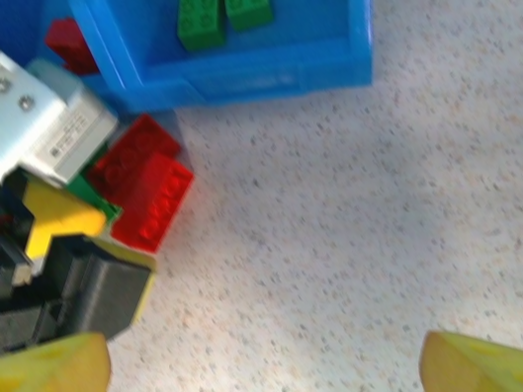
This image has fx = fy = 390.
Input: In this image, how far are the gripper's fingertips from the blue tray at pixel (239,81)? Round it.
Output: 19 cm
